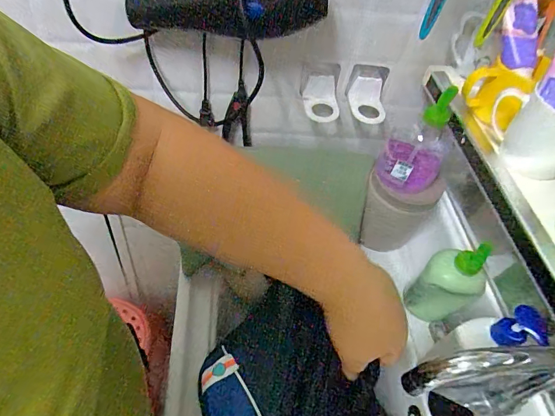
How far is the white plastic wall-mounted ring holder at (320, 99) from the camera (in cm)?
58.7
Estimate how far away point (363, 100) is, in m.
0.572
